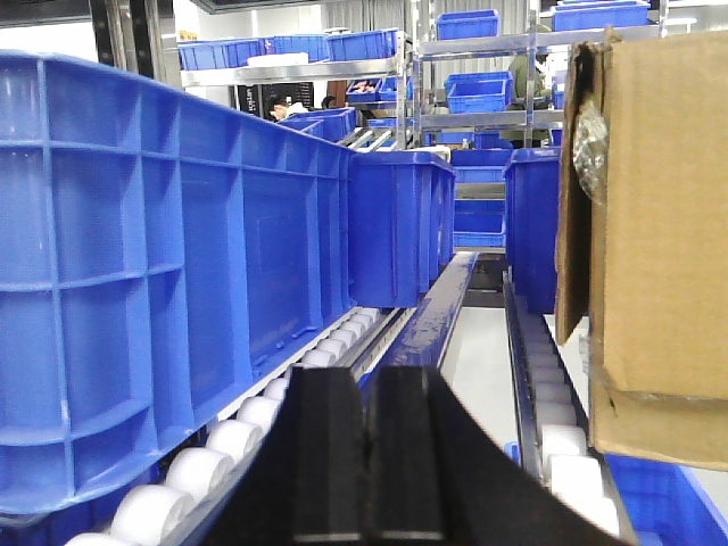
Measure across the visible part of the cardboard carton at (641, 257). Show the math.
True span ≈ 19.0 cm
Edges: (641, 40), (641, 456)
Apparent span = 456 - 40 = 416 px
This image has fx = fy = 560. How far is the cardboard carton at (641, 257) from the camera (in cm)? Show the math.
Depth = focal length · true span / apparent span = 560 · 19.0 / 416 = 25.6 cm
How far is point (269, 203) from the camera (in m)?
0.387
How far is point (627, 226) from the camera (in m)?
0.253
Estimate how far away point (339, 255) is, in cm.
56.9
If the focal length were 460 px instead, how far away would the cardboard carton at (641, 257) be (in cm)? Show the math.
Depth = focal length · true span / apparent span = 460 · 19.0 / 416 = 21.0 cm
